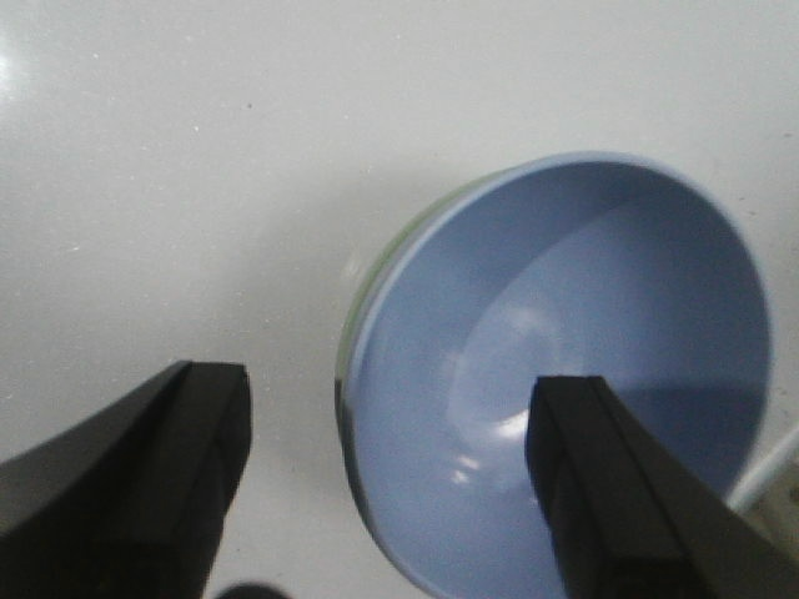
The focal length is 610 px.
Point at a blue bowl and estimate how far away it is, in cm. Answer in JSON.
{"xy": [583, 262], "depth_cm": 20.9}
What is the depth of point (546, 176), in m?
0.181
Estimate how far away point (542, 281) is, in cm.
22.1
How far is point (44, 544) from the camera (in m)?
0.067
